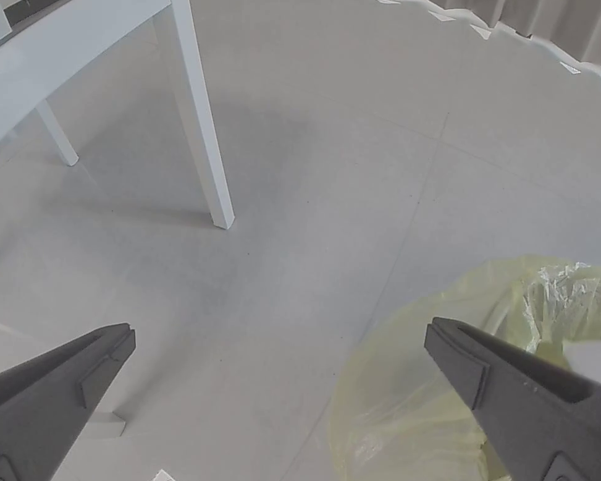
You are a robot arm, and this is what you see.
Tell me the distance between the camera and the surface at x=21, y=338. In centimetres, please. 38.7
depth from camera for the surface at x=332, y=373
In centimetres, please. 41.7
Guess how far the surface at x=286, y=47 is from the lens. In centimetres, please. 77.3
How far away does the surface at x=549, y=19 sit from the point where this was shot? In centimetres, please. 80.7
